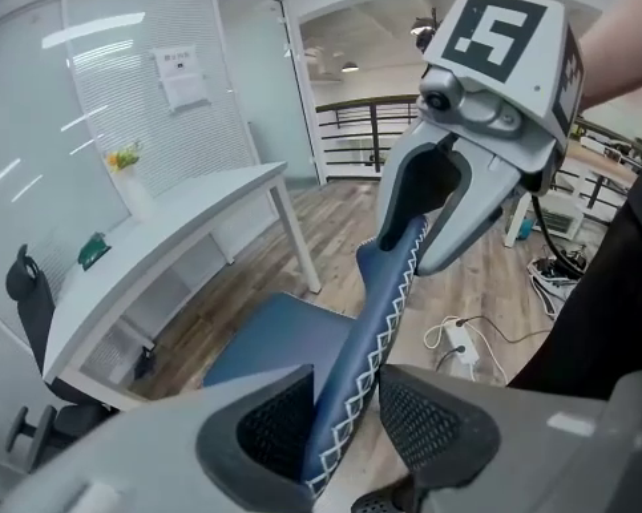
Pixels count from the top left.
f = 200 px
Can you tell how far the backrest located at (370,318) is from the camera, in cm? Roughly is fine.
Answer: 10
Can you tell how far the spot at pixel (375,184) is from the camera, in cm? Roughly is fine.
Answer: 237
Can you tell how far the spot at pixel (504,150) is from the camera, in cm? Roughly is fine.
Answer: 8
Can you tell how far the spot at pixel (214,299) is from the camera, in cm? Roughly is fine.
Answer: 143
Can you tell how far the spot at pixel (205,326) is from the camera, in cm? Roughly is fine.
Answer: 125
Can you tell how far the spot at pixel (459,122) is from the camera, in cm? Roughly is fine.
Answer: 10
